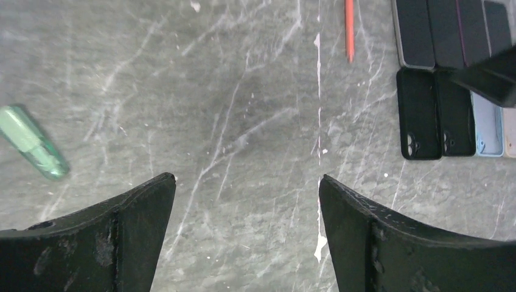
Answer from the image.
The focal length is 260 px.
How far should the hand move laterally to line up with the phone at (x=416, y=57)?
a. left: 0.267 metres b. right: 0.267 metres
b.
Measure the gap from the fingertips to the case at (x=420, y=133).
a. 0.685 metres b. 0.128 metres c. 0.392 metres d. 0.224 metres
c.
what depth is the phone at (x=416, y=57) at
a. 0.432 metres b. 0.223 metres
a.
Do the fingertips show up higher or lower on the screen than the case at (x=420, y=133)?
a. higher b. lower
b.
